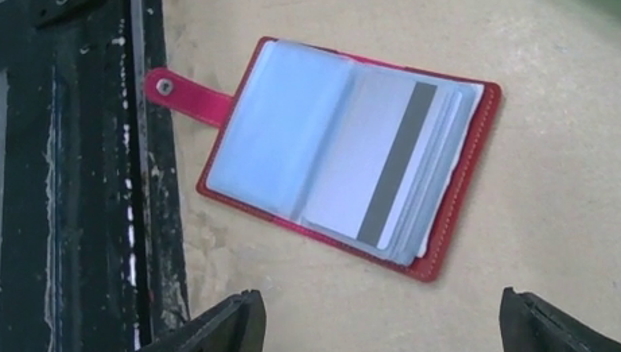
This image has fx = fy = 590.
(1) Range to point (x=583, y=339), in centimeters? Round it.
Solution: 10 centimeters.
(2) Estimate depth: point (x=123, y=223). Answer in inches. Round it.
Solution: 15 inches.
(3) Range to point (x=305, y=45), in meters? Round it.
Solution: 0.35 meters.
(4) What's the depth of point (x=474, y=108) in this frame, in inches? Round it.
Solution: 11 inches.
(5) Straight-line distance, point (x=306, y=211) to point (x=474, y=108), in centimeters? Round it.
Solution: 10 centimeters.
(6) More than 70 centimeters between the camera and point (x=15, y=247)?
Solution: No.
